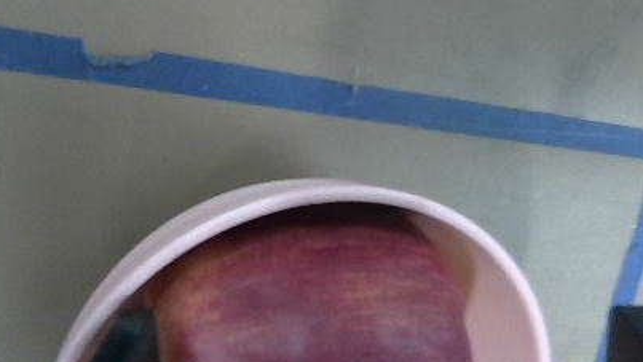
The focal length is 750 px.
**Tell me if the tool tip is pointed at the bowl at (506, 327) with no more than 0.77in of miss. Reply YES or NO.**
NO

